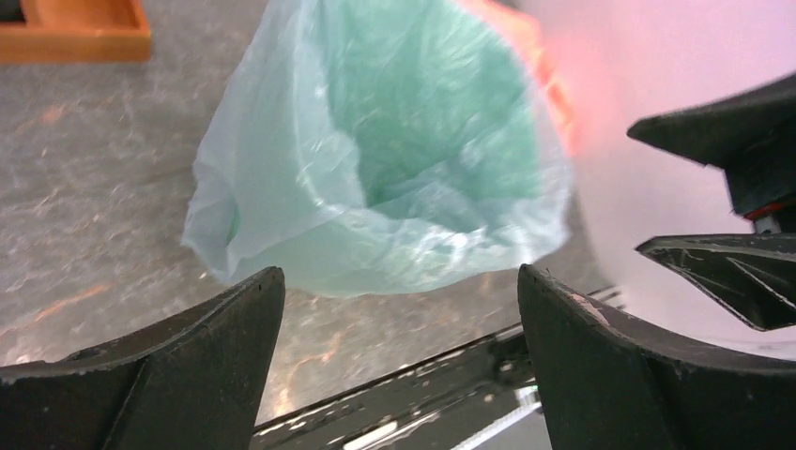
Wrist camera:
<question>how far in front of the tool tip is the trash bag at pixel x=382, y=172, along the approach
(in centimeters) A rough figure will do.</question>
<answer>20 centimeters</answer>
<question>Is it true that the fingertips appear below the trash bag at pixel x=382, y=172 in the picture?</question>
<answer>Yes</answer>
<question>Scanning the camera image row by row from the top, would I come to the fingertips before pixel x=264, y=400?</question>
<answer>Yes</answer>
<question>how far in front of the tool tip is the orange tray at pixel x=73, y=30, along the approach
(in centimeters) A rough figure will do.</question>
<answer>28 centimeters</answer>
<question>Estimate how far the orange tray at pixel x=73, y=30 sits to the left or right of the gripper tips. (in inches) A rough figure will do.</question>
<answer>Left: 11 inches</answer>
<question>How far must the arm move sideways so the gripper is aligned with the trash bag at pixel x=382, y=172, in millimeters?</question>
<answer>Left: 17 millimeters</answer>
